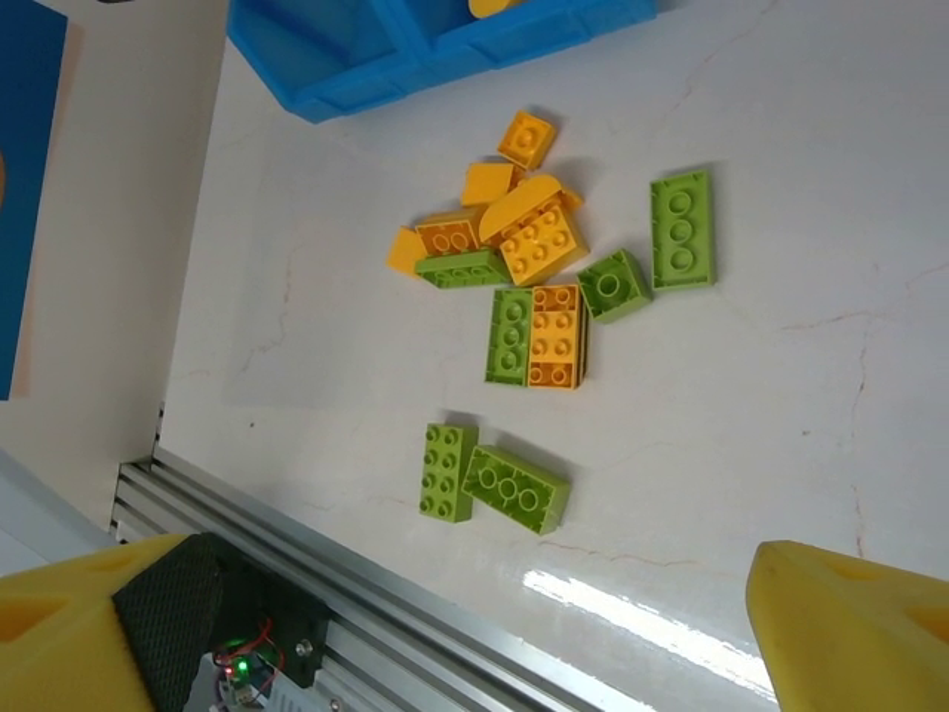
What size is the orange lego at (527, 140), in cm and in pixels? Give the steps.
Physical span ~ 3.3 cm
Opposite edges: (515, 163), (539, 119)
Span in the image = sqrt((539 - 515)**2 + (163 - 119)**2) = 50 px
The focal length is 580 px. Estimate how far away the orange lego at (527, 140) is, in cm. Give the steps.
Depth = focal length * physical span / span in the image = 580 * 3.3 / 50 = 38.3 cm
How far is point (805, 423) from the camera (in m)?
0.286
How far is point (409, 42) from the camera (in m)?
0.386
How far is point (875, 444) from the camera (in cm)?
26.9
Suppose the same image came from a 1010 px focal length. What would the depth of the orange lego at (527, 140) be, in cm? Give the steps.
Depth = focal length * physical span / span in the image = 1010 * 3.3 / 50 = 66.7 cm
